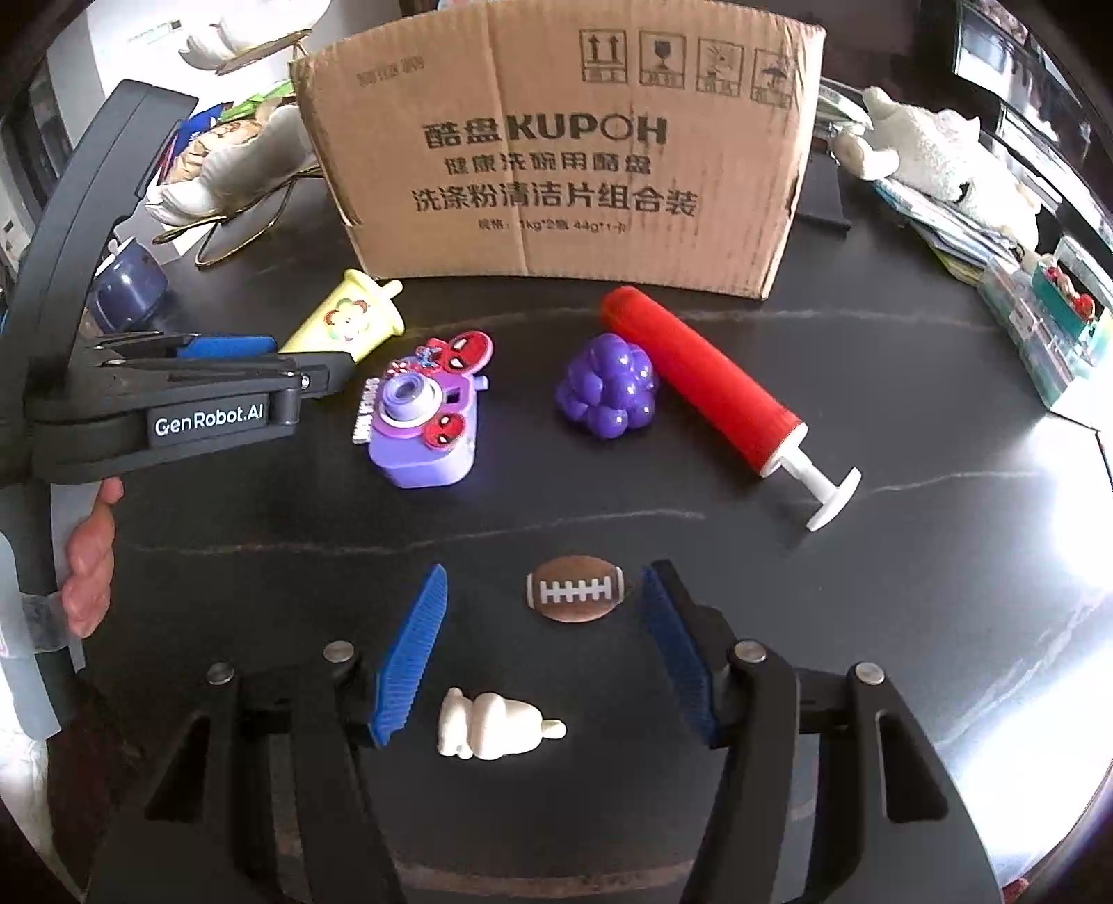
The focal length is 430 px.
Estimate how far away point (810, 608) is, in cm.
12.0
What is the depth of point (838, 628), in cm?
11.4
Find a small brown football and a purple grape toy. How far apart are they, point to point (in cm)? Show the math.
Small brown football: at (570, 588), depth ≈ 11.6 cm
Purple grape toy: at (609, 387), depth ≈ 14.8 cm
Gap across the image ≈ 6.3 cm
Depth gap = 14.8 - 11.6 = 3.2 cm
Total distance = √(gap across the image² + depth gap²) = √(6.3² + 3.2²) = 7.1 cm
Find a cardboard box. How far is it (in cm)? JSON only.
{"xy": [593, 139], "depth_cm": 14.1}
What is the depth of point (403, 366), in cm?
16.8
